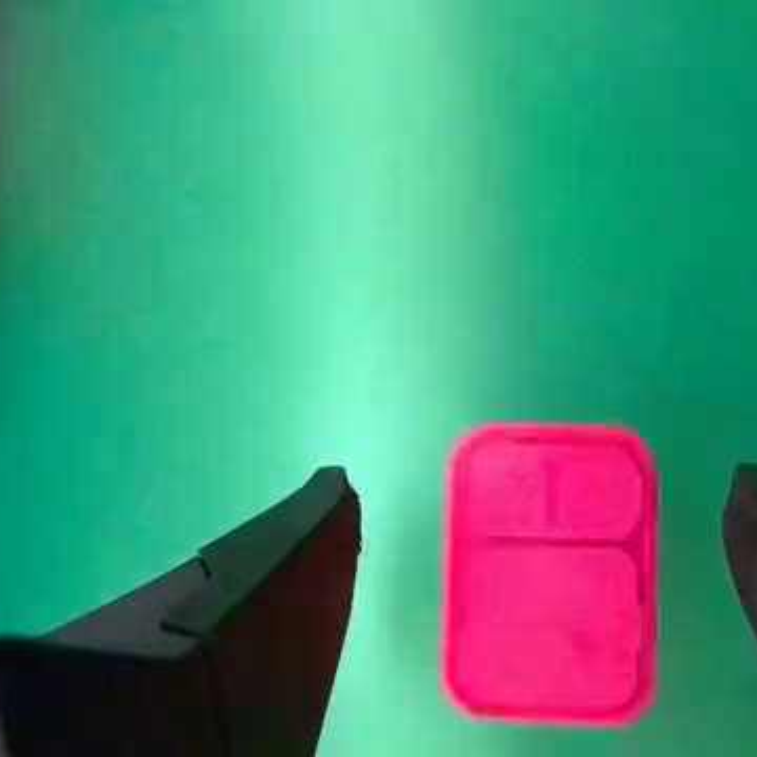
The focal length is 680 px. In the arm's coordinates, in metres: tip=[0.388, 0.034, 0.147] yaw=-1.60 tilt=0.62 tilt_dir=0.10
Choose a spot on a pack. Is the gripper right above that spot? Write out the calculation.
Pack: at (549, 573)
Where the gripper would land: (542, 522)
Gap right in the picture ≈ 0.001 m
Gap up in the picture ≈ -0.011 m
Picture right, in the arm's axes = (cos(yaw), sin(yaw)) = (cos(-1.60), sin(-1.60)) = (-0.029, -1.000)
Picture up, in the arm's axes = (-sin(yaw), cos(yaw)) = (1.000, -0.029)
Move = gap right * picture right + gap up * picture up = 0.001 * (-0.029, -1.000) + (-0.011) * (1.000, -0.029) = (-0.011, -0.001) m
Target = tip + move = (0.388, 0.034) + (-0.011, -0.001) = (0.377, 0.033) m
Length of the move = sqrt((-0.011)^2 + (-0.001)^2) = 0.011 m
Lined up (within 0.02 m)? 0.011 < 0.02, so yes
